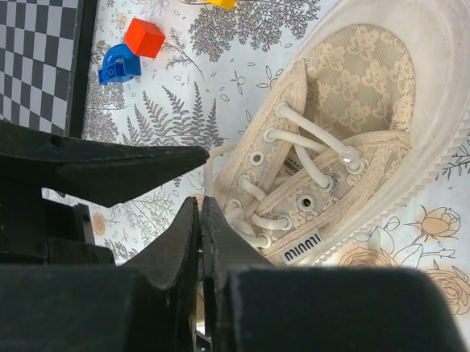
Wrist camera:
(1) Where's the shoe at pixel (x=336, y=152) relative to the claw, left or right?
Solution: Right.
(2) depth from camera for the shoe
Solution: 17.5 cm.
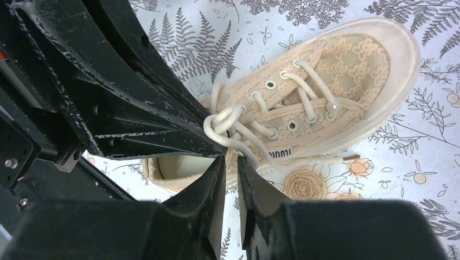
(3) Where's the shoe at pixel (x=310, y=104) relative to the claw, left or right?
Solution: Right.
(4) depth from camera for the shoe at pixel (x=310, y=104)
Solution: 17.5 cm.
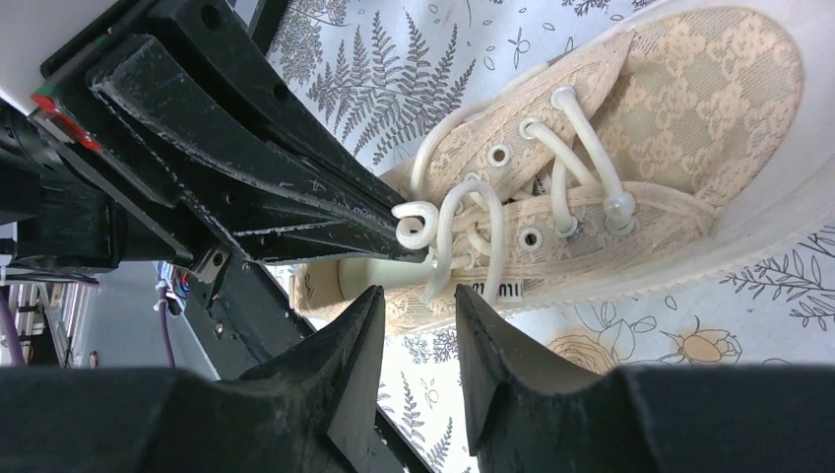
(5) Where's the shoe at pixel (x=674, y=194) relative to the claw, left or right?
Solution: Right.
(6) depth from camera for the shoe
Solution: 13.3 cm.
